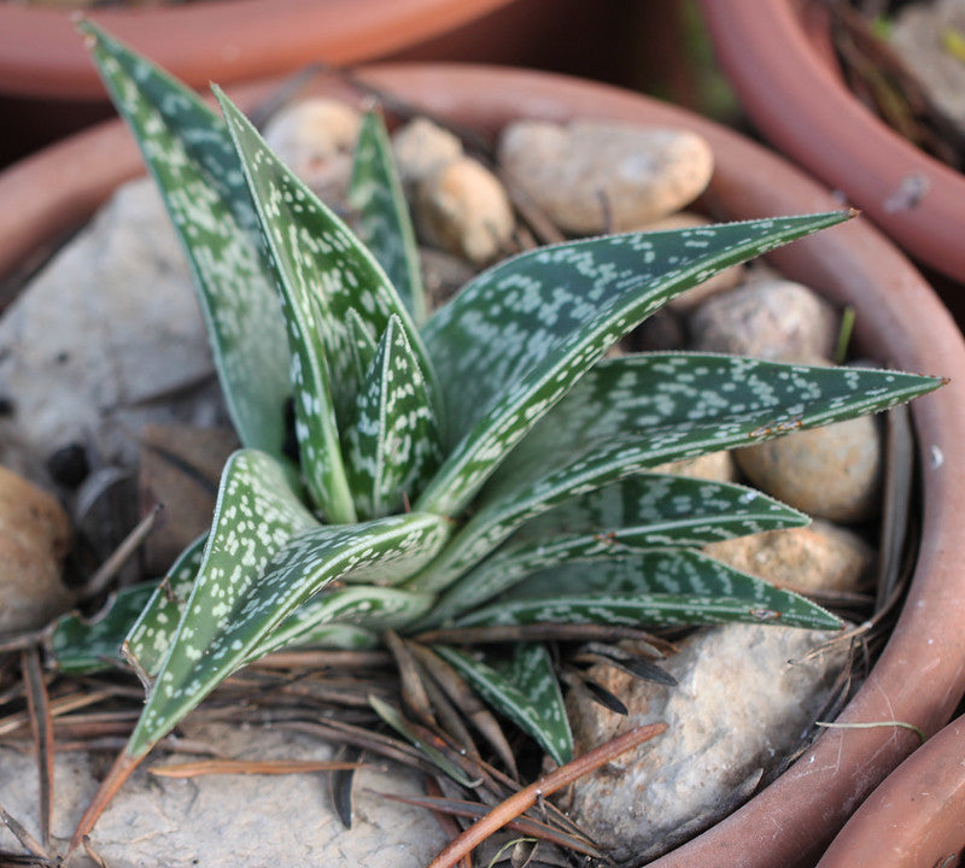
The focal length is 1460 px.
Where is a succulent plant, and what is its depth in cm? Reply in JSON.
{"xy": [445, 433], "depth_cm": 37.5}
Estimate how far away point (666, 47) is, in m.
0.583
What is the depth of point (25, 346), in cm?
44.6
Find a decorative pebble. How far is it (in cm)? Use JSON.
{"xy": [604, 171], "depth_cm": 44.5}
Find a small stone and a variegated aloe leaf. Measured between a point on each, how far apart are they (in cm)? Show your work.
Small stone: at (700, 733), depth ≈ 35.4 cm
Variegated aloe leaf: at (660, 429), depth ≈ 35.4 cm
Gap in the image plane ≈ 7.4 cm
Depth gap = 35.4 − 35.4 = 0.0 cm
Total distance = √(gap in the image plane² + depth gap²) = √(7.4² + 0.0²) = 7.4 cm
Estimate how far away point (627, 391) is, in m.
0.364
